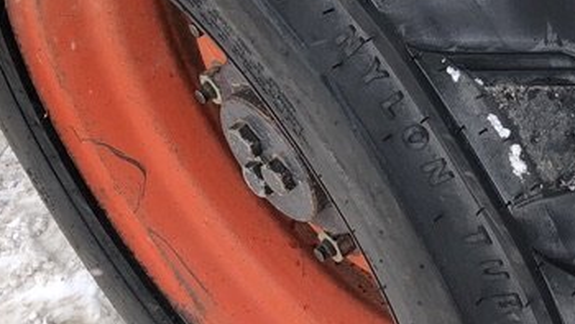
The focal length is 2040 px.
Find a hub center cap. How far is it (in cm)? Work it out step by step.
Pixel: (266, 153)
Endpoints: (220, 71), (308, 219)
Span in pixels = sqrt((308 - 220)^2 + (219 - 71)^2) = 172 px
Real span ≈ 14.6 cm
Distance = focal length * real span / span in pixels = 2040 * 14.6 / 172 = 173.2 cm
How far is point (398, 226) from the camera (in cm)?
143.3
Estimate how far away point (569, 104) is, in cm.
139.2
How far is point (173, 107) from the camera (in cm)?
194.1
